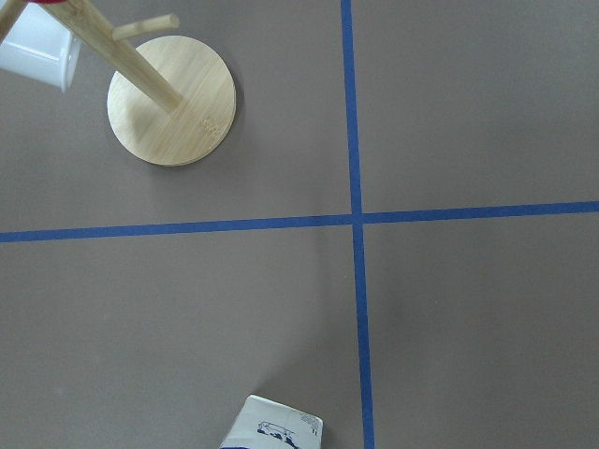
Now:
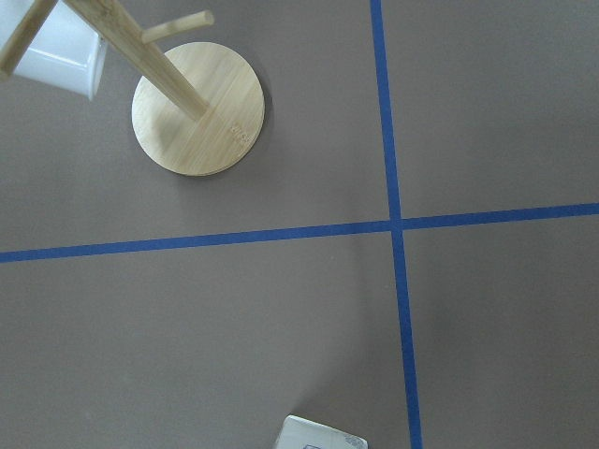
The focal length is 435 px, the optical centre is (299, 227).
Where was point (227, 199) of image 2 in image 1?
[198, 189]
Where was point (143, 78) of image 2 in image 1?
[117, 71]
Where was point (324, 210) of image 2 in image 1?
[290, 203]
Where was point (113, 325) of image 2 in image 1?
[85, 306]
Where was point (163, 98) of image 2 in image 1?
[137, 90]
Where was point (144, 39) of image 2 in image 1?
[114, 37]
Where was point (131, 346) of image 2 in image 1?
[102, 327]
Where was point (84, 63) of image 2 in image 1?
[57, 57]
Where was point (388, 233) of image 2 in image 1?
[349, 226]
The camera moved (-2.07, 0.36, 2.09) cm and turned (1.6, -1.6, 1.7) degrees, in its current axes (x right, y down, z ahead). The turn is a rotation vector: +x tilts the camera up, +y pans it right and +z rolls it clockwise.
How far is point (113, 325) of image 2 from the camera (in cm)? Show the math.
In image 1: (85, 306)
Lens distortion: small
Corrected for the turn = (85, 306) rotated by (-1.6, 1.6, -1.7) degrees = (101, 324)
Parallax in x = 101 − 113 = -12 px
Pixels from centre = 101 − 299 = -198 px
Depth = (focal length × move right − pixels from centre × move ahead) ÷ parallax = (435 × (-2.07) − (-198) × 2.09) ÷ (-12) = (-900.45 − (-413.82)) ÷ (-12) = -486.63 ÷ (-12) = 40.6 cm
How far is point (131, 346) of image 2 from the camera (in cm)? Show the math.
In image 1: (102, 327)
Lens distortion: small
Corrected for the turn = (102, 327) rotated by (-1.6, 1.6, -1.7) degrees = (118, 344)
Parallax in x = 118 − 131 = -13 px
Pixels from centre = 118 − 299 = -181 px
Depth = (focal length × move right − pixels from centre × move ahead) ÷ parallax = (435 × (-2.07) − (-181) × 2.09) ÷ (-13) = (-900.45 − (-378.29)) ÷ (-13) = -522.16 ÷ (-13) = 40.2 cm
